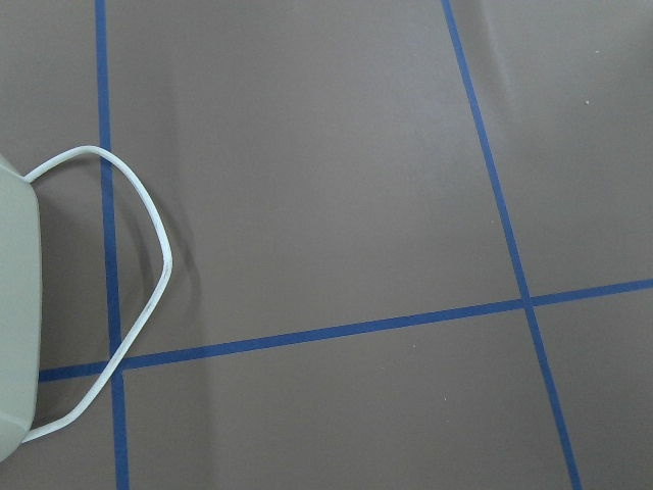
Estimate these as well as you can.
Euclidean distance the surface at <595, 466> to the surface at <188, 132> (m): 0.52
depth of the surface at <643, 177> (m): 0.57
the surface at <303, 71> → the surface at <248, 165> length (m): 0.13
